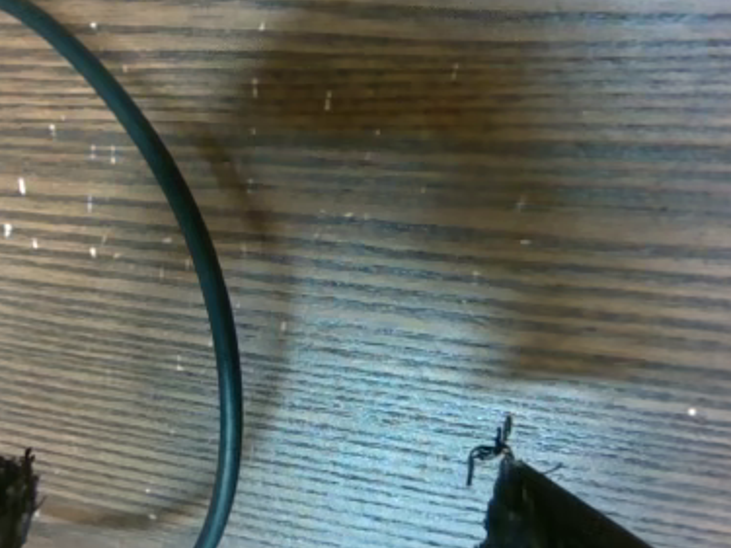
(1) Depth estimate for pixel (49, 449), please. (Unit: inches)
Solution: about 5.5 inches
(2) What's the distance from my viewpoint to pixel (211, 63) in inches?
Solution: about 4.2 inches
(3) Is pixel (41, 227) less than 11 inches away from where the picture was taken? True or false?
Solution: true
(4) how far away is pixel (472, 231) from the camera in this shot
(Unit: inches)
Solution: about 4.3 inches
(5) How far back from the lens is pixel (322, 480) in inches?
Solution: about 5.2 inches
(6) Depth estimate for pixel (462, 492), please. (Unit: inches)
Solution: about 5.0 inches
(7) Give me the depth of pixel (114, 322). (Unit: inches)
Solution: about 5.0 inches
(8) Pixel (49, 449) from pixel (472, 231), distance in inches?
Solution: about 4.3 inches
